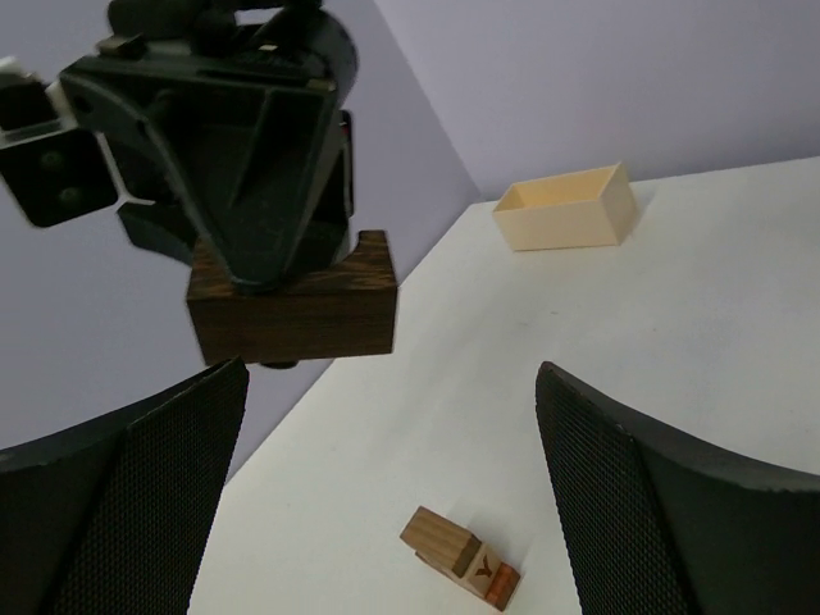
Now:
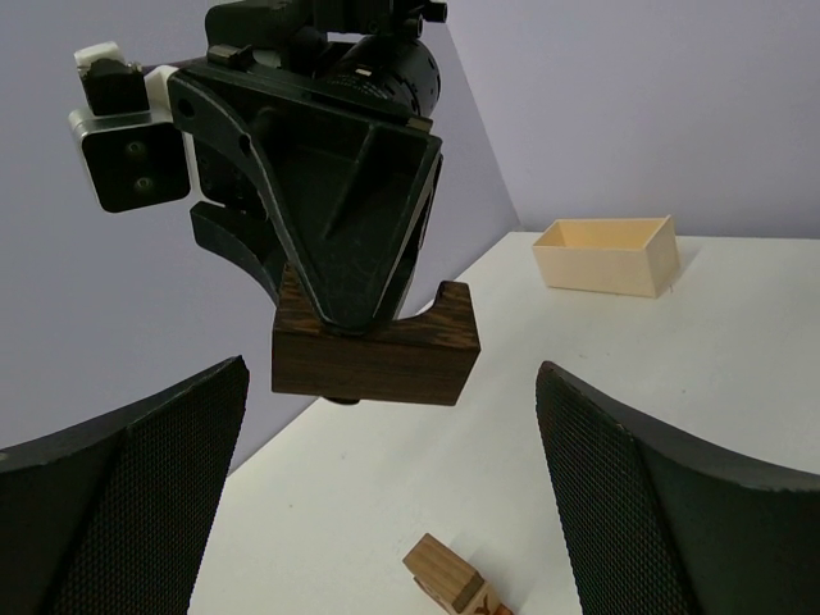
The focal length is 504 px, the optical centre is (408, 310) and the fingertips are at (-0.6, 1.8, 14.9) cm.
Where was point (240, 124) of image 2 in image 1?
[136, 110]
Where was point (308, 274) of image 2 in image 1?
[215, 241]
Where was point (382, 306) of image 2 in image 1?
[295, 262]
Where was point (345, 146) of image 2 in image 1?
[246, 116]
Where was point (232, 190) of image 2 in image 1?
[155, 185]
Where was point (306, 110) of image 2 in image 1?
[204, 88]
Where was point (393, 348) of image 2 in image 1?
[309, 300]
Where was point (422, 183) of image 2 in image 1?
[322, 138]
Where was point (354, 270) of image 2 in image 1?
[262, 231]
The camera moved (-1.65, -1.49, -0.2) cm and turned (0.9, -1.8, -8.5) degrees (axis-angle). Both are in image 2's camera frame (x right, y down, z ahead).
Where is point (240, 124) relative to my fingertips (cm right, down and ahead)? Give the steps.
Same point in image 1: (136, 110)
Lens distortion: small
With the camera's turn undone = (136, 110) rotated by (-0.9, 1.8, 8.5) degrees = (189, 86)
Disparity in x = 189 - 240 = -51 px
Pixels from centre = 189 - 408 = -219 px
Depth = (focal length * move right - pixels from centre * move ahead) / disparity = (504 * (-1.65) - (-219) * (-0.2)) / (-51) = (-831.6 - 43.8) / (-51) = -875.4 / (-51) = 17.2 cm
Right of the camera = (x - centre x) * depth / focal length = (240 - 408) * 17.2 / 504 = -5.7 cm
Down from the camera = (y - centre y) * depth / focal length = (124 - 310) * 17.2 / 504 = -6.3 cm
Offset = (right, down, depth) - fingertips = (-5.7, -6.3, 17.2) - (-0.6, 1.8, 14.9) = (-5.1, -8.1, 2.3) cm
Would closing now pinch that exact spot? no
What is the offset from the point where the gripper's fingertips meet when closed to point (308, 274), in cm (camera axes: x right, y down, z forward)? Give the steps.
Same point in image 1: (215, 241)
Lens distortion: small
With the camera's turn undone = (215, 241) rotated by (-0.9, 1.8, 8.5) degrees = (245, 224)
Disparity in x = 245 - 308 = -63 px
Pixels from centre = 245 - 408 = -163 px
Depth = (focal length * move right - pixels from centre * move ahead) / disparity = (504 * (-1.65) - (-163) * (-0.2)) / (-63) = (-831.6 - 32.6) / (-63) = -864.2 / (-63) = 13.7 cm
Right of the camera = (x - centre x) * depth / focal length = (308 - 408) * 13.7 / 504 = -2.7 cm
Down from the camera = (y - centre y) * depth / focal length = (274 - 310) * 13.7 / 504 = -1.0 cm
Offset = (right, down, depth) - fingertips = (-2.7, -1.0, 13.7) - (-0.6, 1.8, 14.9) = (-2.1, -2.8, -1.2) cm
Would closing now pinch that exact spot? no
